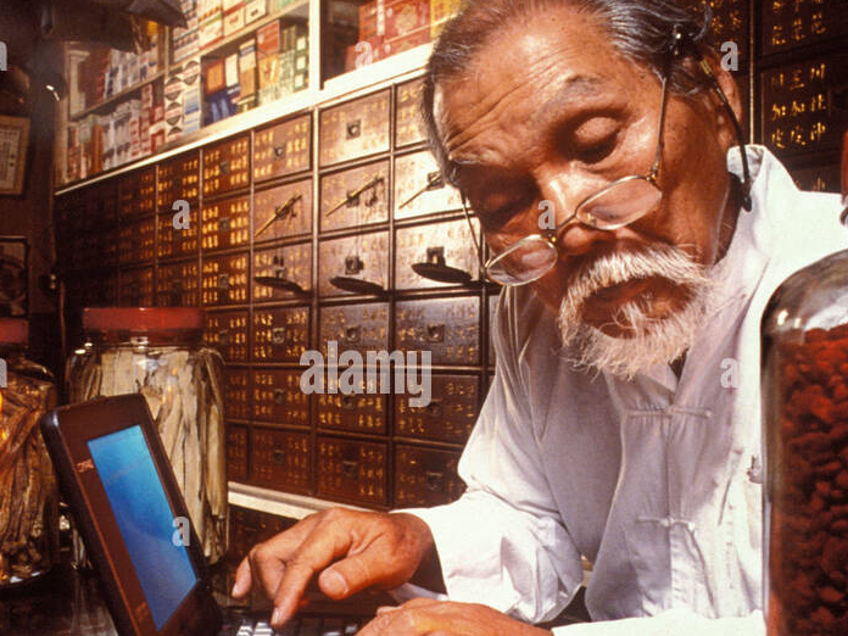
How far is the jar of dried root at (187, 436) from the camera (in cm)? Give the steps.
Endpoints: (201, 311), (209, 560)
True span ≈ 30.6 cm
Span in the image = √((209 - 201)² + (560 - 311)²) = 249 px
Focal length ≈ 880 px
Distance from the camera = focal length · true span / span in the image = 880 · 30.6 / 249 = 108.1 cm
